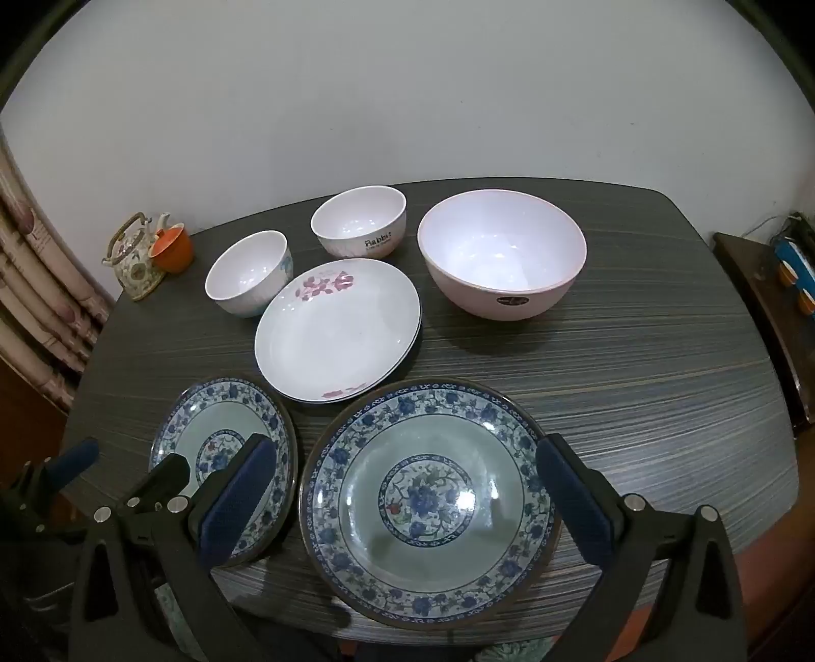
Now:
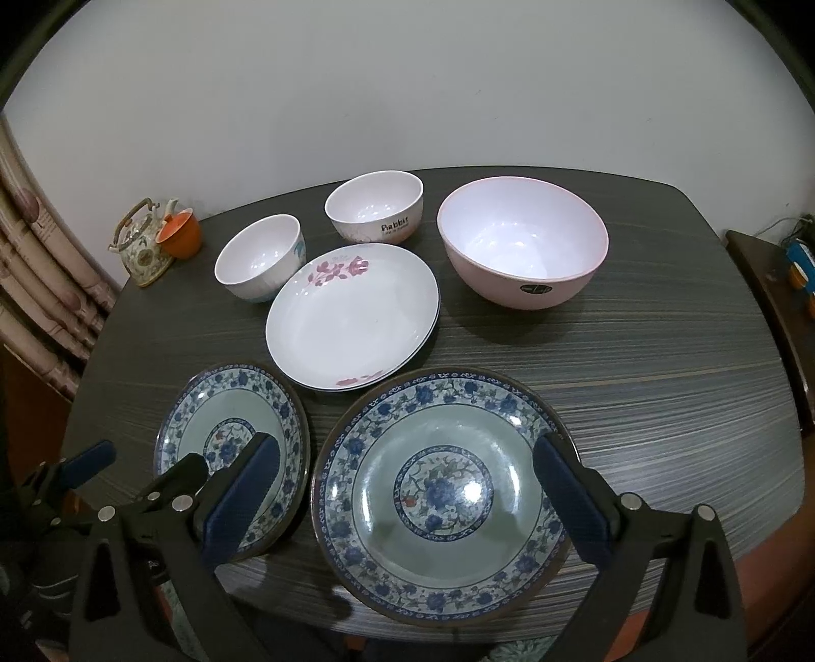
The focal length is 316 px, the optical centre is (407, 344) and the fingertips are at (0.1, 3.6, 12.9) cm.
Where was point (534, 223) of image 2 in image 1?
[513, 235]
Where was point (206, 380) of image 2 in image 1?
[198, 393]
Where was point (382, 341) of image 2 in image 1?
[366, 353]
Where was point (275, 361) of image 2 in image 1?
[264, 374]
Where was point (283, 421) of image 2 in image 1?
[272, 433]
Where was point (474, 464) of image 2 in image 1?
[456, 472]
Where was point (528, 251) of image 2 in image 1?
[508, 261]
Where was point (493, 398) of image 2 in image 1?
[473, 408]
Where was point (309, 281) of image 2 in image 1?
[296, 296]
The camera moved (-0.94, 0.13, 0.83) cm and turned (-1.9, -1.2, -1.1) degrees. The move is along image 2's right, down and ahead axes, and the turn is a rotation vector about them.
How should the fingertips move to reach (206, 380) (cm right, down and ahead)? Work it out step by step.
In image 1: (198, 393)
Lens distortion: too large to triangulate
Estimated depth: about 27.9 cm
Right of the camera: about -21.0 cm
Down from the camera: about 3.7 cm
From the fingertips = (right, down, depth) - fingertips = (-21.0, 3.7, 27.9) - (0.1, 3.6, 12.9) = (-21.1, 0.1, 15.0) cm
Between the fingers? no
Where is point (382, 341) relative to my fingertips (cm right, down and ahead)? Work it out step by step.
In image 1: (366, 353)
Lens distortion: small
With the camera's turn undone = (366, 353) rotated by (1.9, 1.2, 1.1) degrees = (373, 342)
Parallax in x = 373 - 382 = -9 px, too small to triangulate
Estimated depth: about 28.1 cm
Right of the camera = (x - centre x) * depth / focal length = (382 - 407) * 28.1 / 316 = -2.2 cm
Down from the camera = (y - centre y) * depth / focal length = (341 - 344) * 28.1 / 316 = -0.3 cm
From the fingertips = (right, down, depth) - fingertips = (-2.2, -0.3, 28.1) - (0.1, 3.6, 12.9) = (-2.3, -3.9, 15.2) cm
Between the fingers? no
